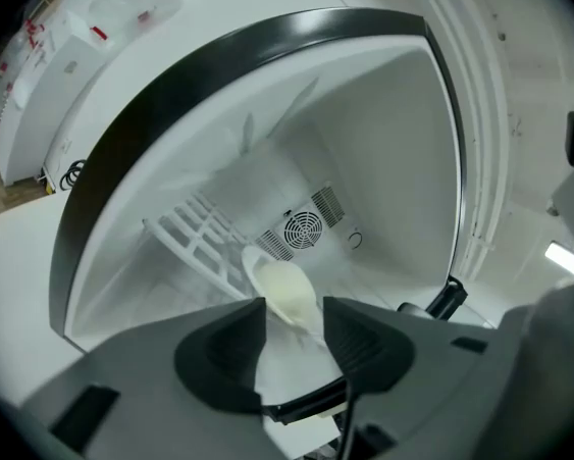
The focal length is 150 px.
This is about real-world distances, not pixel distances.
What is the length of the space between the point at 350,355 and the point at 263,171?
0.832ft

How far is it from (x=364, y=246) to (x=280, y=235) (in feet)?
0.75

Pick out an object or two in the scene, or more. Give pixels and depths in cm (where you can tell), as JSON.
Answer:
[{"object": "round fan grille", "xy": [303, 233], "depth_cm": 29.8}, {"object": "plate", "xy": [281, 279]}, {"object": "white wire shelf", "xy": [194, 233]}]

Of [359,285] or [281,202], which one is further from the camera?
[359,285]

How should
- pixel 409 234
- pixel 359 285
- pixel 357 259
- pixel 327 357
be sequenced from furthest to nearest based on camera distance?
pixel 357 259, pixel 359 285, pixel 327 357, pixel 409 234

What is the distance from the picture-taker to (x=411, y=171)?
0.14 m

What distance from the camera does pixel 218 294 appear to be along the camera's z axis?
0.31m

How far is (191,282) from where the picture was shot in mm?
275

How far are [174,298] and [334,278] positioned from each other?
1.136 feet

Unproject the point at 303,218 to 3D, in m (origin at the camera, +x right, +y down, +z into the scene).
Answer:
(0.031, -0.021, 0.289)

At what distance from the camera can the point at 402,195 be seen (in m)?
0.18

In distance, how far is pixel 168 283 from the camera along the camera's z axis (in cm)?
23.1

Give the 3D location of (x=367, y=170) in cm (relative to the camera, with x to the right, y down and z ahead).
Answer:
(12.6, -9.4, 21.3)

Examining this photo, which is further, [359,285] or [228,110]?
[359,285]

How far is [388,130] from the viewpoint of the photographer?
0.13 meters

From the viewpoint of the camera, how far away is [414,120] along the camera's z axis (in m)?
0.10

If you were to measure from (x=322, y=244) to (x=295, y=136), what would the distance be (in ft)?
0.74

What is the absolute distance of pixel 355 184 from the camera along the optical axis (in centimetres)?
27.1
